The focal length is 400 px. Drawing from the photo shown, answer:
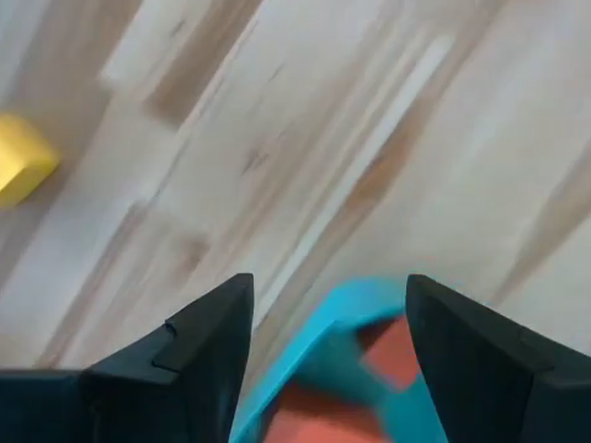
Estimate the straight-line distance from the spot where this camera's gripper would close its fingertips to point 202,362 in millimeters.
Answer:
53

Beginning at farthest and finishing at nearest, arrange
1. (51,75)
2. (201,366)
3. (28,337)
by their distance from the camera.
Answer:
(28,337) > (51,75) > (201,366)

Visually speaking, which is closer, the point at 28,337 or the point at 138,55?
the point at 138,55

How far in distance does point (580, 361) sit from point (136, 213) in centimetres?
19.3

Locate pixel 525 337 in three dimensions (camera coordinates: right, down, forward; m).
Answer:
(0.041, 0.021, 0.070)

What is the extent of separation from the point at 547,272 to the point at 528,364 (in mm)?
197

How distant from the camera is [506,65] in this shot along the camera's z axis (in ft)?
0.665

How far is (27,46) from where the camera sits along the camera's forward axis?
188mm

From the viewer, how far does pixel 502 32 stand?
0.655 feet

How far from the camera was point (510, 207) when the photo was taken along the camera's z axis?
0.217 metres

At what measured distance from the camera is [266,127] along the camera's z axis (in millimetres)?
201

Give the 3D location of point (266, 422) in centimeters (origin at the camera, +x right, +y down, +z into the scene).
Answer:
(-1.5, 10.3, 20.1)

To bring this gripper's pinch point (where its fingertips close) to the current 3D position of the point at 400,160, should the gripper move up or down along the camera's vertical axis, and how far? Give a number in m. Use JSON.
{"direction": "up", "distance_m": 0.052}

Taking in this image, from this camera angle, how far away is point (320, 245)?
21.4 centimetres

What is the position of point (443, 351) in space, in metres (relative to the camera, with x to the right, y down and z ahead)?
(0.032, 0.028, 0.085)

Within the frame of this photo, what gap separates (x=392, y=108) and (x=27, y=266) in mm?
205

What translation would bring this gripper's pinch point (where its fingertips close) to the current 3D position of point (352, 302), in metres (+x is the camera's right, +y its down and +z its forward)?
(0.019, 0.023, 0.102)

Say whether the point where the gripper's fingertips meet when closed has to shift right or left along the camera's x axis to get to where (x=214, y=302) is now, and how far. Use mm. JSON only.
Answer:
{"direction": "left", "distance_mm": 29}

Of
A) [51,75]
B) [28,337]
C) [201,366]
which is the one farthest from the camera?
[28,337]

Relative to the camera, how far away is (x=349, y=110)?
20.2 cm

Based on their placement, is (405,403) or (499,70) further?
(405,403)

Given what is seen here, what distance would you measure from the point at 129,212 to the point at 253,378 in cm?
11.5

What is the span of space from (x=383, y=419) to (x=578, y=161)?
7.09 inches

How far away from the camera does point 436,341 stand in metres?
0.088

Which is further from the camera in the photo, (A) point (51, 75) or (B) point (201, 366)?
(A) point (51, 75)

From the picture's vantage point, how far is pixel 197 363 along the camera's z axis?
0.200 feet

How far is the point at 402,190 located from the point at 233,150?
90mm
